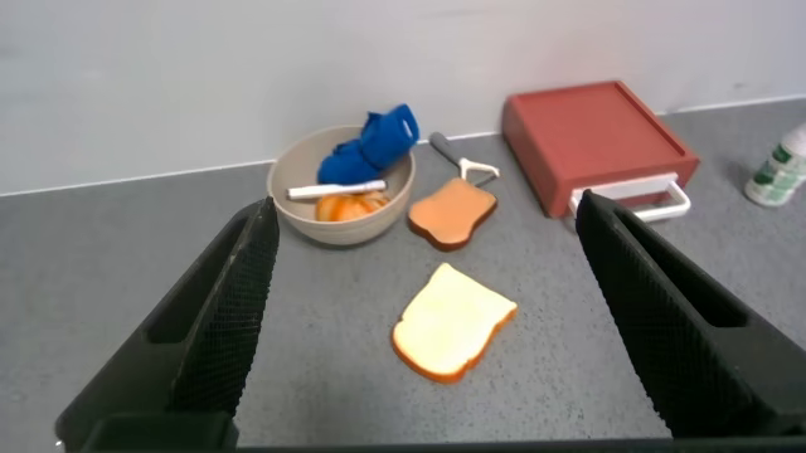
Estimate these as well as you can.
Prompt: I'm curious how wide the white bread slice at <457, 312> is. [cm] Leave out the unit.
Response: 10.1

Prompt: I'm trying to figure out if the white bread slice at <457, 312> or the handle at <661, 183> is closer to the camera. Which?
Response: white bread slice

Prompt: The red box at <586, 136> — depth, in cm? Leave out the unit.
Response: 60.2

